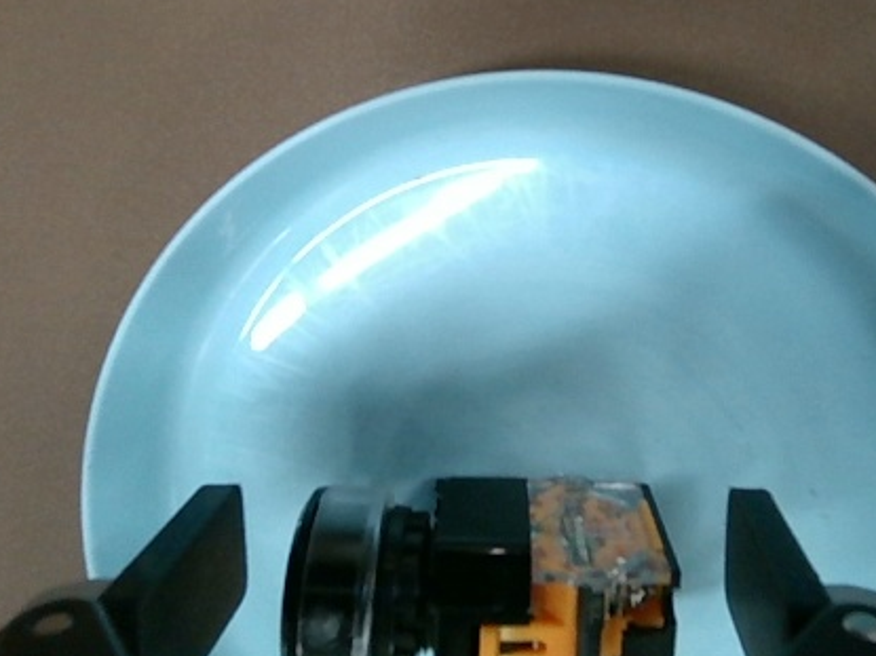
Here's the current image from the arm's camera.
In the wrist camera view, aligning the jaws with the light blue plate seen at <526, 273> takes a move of 0.8cm to the right and 5.3cm up.
